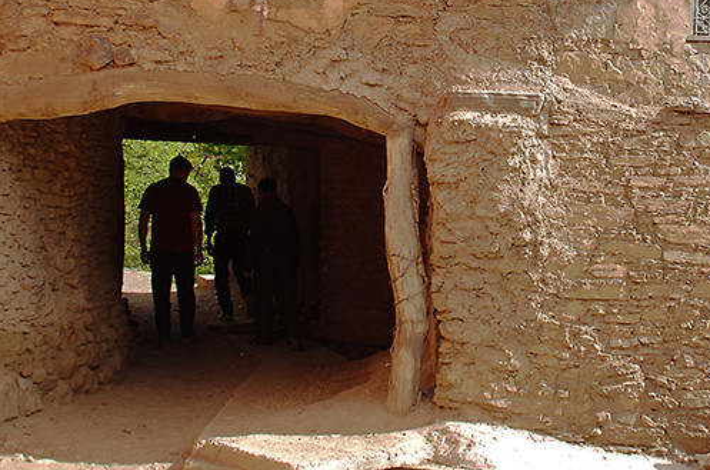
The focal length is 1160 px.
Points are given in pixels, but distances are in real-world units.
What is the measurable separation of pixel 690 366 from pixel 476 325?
1477 mm

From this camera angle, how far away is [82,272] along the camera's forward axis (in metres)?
8.82

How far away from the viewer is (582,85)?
748 centimetres

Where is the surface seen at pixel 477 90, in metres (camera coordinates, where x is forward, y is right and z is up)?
(7.34, 0.79, 0.92)

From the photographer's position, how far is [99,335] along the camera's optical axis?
9078mm

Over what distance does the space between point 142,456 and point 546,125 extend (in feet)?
10.7

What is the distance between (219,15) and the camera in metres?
7.53

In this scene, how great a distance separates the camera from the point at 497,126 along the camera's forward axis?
7.27 m

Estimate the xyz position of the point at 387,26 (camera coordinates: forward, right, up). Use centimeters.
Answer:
(744, 21, 135)

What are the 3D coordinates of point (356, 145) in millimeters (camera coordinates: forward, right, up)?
(11396, 22, 888)

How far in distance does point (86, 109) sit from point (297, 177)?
16.9 feet

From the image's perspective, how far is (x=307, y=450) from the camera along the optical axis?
6966mm

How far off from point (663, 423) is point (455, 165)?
219cm

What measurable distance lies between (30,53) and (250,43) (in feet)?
4.55

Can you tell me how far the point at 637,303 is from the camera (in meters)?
7.52

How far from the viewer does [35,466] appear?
24.0 ft

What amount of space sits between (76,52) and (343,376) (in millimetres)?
3186

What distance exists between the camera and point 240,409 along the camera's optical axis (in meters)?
8.05
